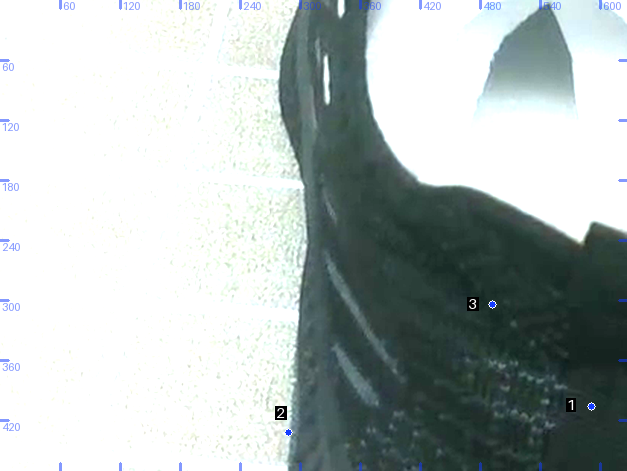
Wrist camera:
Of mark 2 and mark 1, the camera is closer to mark 1.
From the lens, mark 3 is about 18.0 cm away.
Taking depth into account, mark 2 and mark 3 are 9.4 cm apart.
